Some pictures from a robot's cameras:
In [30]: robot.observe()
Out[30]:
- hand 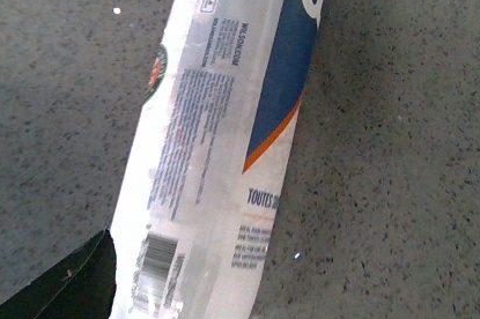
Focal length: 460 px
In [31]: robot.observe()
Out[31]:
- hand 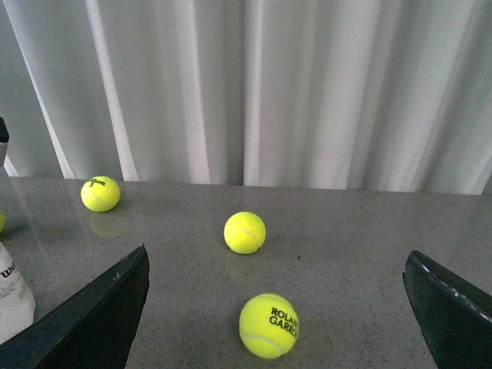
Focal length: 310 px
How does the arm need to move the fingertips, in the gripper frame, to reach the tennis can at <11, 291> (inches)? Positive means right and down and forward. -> [-10.3, 7.6, 6.0]
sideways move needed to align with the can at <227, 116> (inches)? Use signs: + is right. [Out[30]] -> -0.9
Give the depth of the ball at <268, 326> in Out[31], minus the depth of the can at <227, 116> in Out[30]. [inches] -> 4.9
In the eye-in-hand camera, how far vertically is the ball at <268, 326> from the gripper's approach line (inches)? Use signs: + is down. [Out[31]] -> 8.5
